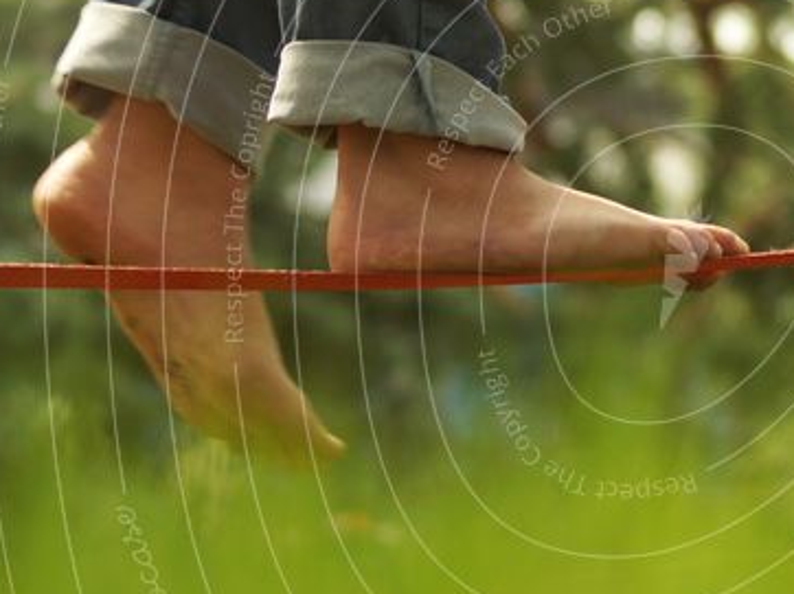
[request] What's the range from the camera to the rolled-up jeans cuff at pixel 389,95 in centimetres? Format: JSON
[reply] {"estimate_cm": 174}
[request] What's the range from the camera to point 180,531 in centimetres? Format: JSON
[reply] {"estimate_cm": 187}
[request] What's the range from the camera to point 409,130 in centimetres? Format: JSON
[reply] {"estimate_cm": 175}
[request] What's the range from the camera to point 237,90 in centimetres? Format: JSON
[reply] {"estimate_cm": 190}
